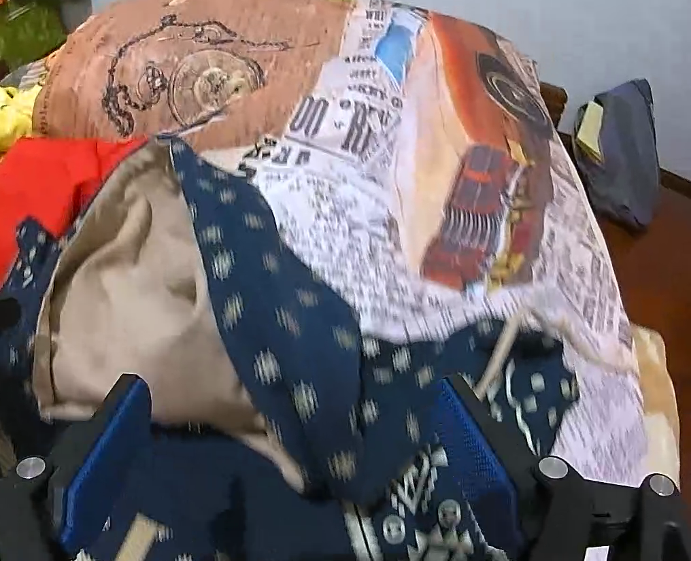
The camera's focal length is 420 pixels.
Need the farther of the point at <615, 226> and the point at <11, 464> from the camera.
The point at <615, 226>.
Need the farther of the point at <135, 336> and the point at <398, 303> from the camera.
The point at <398, 303>.
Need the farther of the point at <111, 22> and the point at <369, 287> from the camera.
The point at <111, 22>.
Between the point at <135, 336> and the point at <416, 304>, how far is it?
Approx. 6.9 in.
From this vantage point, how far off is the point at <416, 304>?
Approx. 10.9 in.
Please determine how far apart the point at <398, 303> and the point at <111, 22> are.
Approx. 22.7 in.
